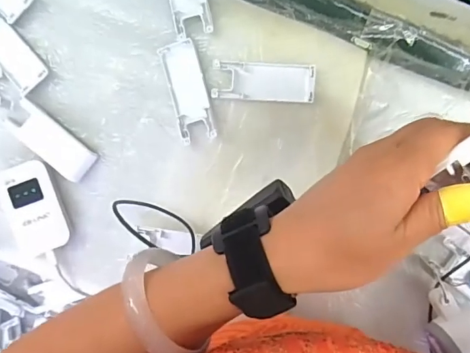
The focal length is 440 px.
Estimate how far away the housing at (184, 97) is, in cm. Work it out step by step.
Edges: (183, 38), (210, 138)
Physical size: about 11.0 cm
Size in the image = sqrt((210 - 183)^2 + (138 - 38)^2) = 104 px
Depth = focal length * physical size / size in the image = 440 * 11.0 / 104 = 46.5 cm
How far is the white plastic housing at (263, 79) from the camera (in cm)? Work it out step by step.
Edges: (211, 89), (314, 94)
Physical size: about 10.8 cm
Size in the image = sqrt((314 - 211)^2 + (94 - 89)^2) = 103 px
Depth = focal length * physical size / size in the image = 440 * 10.8 / 103 = 46.1 cm
